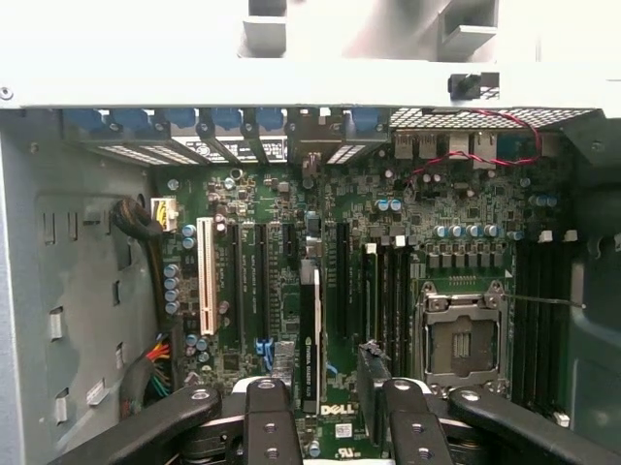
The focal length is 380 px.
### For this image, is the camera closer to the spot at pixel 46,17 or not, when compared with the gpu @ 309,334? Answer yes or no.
no

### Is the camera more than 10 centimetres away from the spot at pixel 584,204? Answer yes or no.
yes

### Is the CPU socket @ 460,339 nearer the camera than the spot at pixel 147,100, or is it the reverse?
Closer: the spot at pixel 147,100

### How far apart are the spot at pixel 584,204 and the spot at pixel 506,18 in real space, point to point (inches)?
It comes to 6.4 inches.

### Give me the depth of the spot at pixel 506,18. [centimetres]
It's about 30.9 centimetres away.

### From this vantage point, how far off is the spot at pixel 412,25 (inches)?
The camera is 11.9 inches from the spot at pixel 412,25.

